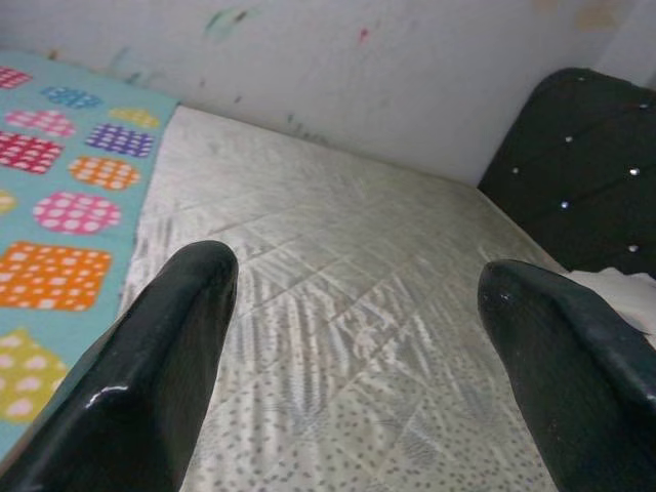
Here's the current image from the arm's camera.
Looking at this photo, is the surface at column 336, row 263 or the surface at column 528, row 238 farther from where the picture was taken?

surface at column 528, row 238

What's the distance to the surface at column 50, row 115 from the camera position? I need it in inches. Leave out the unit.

36.4

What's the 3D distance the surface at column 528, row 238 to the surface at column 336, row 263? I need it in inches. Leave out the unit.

35.4

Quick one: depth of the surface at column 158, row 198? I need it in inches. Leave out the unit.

32.4

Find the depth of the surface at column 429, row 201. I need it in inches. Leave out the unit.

55.0

